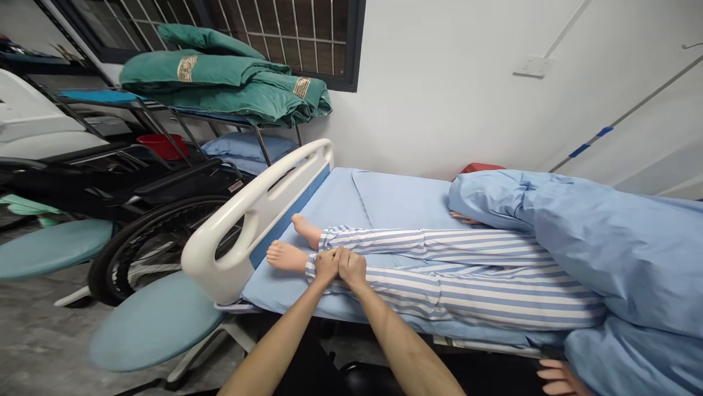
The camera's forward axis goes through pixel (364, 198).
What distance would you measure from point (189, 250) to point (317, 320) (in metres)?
0.689

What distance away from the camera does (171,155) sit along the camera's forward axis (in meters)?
1.406

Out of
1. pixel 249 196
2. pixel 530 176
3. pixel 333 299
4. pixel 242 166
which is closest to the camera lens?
pixel 249 196

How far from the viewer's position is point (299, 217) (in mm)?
483

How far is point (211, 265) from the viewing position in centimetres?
33.8

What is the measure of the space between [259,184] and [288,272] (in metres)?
0.334

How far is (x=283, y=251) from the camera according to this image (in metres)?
0.420

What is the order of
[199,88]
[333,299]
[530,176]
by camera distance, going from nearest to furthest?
[333,299]
[530,176]
[199,88]

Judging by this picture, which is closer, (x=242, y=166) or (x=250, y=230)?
(x=250, y=230)

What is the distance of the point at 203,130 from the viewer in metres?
1.567

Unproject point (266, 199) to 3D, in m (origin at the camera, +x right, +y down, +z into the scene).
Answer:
(-0.271, 0.004, 0.473)

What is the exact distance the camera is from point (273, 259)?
401mm

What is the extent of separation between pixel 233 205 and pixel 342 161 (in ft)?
4.565

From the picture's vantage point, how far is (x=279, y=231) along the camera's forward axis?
572mm

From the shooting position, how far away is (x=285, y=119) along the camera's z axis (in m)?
0.967

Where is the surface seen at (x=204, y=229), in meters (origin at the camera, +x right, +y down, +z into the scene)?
(-0.310, 0.079, 0.330)

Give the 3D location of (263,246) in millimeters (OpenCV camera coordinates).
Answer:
(-299, 185, 504)

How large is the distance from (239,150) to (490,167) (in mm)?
1982

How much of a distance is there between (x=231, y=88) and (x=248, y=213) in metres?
0.851

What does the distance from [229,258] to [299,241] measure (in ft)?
0.643

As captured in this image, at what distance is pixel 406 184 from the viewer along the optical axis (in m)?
1.024

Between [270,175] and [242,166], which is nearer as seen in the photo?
[270,175]
